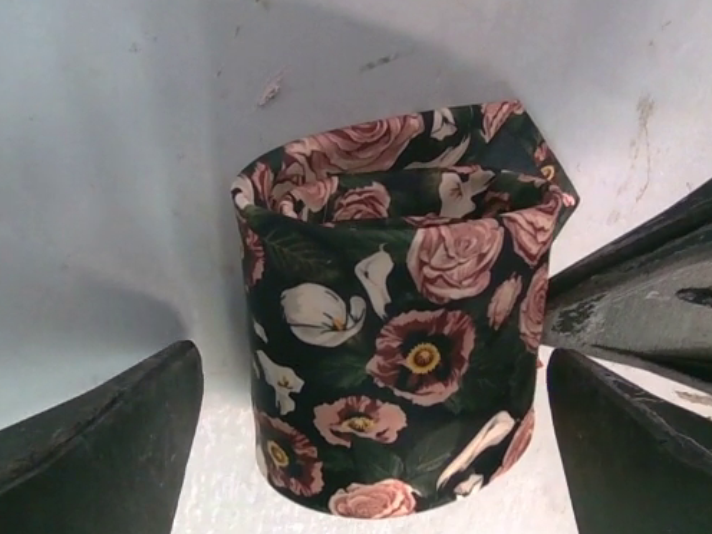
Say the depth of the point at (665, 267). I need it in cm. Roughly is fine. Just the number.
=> 13
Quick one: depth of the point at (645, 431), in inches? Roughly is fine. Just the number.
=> 4
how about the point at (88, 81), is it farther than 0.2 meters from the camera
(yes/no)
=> no
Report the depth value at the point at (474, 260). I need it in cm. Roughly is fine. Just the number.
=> 11
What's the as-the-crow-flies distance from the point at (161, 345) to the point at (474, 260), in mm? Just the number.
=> 81
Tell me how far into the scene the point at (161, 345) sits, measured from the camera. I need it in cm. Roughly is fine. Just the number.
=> 15
